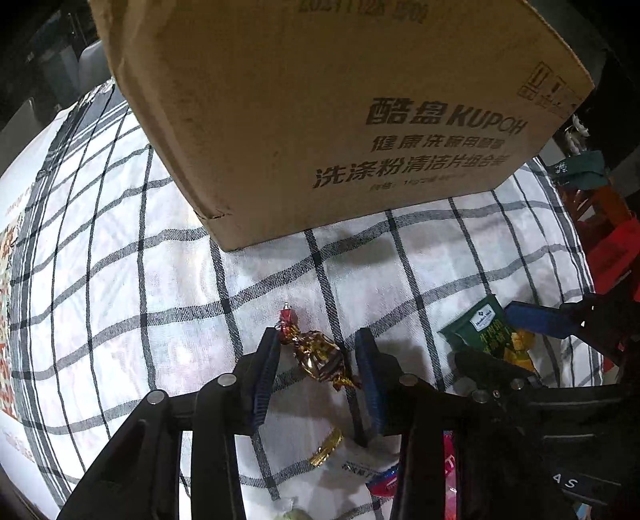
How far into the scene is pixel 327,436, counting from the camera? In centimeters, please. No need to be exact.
Roughly 11 centimeters from the viewpoint.
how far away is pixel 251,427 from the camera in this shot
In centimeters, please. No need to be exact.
7 centimeters from the camera.
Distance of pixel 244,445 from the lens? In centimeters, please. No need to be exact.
11 centimeters, roughly.
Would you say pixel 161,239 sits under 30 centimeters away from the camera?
yes
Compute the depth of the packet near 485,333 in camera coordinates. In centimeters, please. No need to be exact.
The packet near 485,333 sits about 12 centimeters away.
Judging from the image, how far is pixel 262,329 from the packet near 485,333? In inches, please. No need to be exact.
I get 5 inches.
